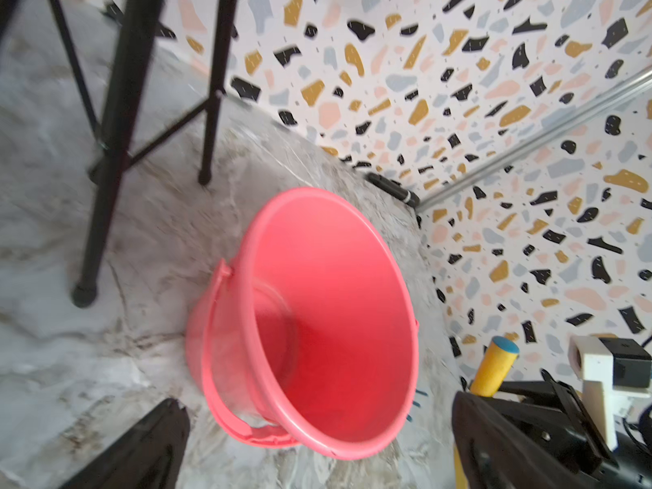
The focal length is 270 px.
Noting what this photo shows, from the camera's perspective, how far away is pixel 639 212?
0.614 m

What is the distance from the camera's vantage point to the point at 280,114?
0.563m

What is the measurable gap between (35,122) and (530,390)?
57.7 centimetres

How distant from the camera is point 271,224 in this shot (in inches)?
8.52

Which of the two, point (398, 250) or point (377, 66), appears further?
point (398, 250)

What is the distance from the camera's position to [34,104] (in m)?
0.277

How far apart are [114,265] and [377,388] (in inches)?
11.48

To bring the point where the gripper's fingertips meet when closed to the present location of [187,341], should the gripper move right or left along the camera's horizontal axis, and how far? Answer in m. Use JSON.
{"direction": "left", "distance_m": 0.147}

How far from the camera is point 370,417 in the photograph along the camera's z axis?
0.240 metres

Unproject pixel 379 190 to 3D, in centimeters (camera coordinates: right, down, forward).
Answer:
(14.6, -13.6, 76.5)

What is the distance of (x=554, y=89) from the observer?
63.7cm

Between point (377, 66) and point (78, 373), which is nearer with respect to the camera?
point (78, 373)

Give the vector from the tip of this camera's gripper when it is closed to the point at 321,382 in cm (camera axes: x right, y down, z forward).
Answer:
(-0.4, 10.3, 23.5)

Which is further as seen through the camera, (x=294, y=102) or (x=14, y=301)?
(x=294, y=102)

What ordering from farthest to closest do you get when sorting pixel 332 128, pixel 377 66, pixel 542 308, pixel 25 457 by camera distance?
pixel 542 308 > pixel 332 128 > pixel 377 66 > pixel 25 457

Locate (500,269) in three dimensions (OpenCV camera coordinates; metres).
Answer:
(0.482, 0.067, 0.769)

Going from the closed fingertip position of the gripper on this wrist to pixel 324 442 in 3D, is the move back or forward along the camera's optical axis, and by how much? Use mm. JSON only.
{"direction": "forward", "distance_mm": 71}

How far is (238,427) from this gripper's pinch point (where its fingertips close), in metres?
0.157

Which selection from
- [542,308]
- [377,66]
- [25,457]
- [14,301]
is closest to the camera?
[25,457]

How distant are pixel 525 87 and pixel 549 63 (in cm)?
4.9

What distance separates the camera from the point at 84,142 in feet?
0.975

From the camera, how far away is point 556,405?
11.16 inches

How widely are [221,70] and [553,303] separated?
2.724 ft

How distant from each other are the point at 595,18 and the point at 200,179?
731 mm

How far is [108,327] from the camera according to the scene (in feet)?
0.830

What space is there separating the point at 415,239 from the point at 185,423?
31.53 inches

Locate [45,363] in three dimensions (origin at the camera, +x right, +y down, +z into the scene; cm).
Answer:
(-23.1, 9.1, 21.7)
